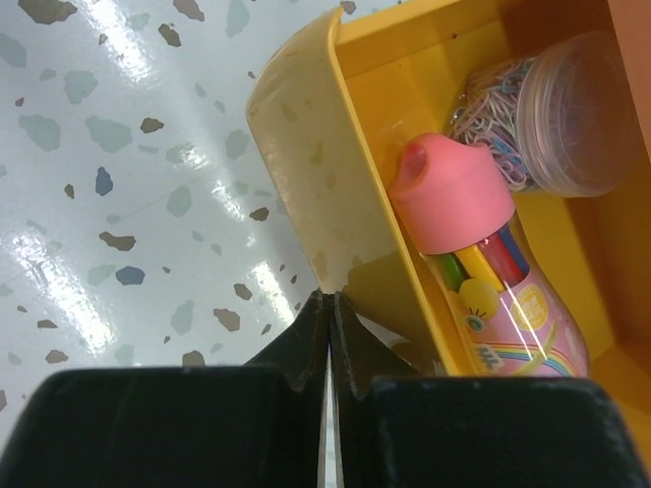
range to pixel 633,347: 10.3 in
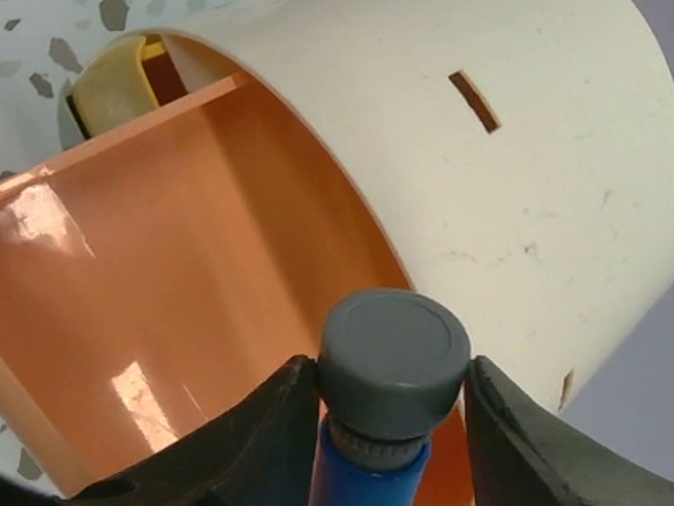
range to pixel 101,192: 7.9 in
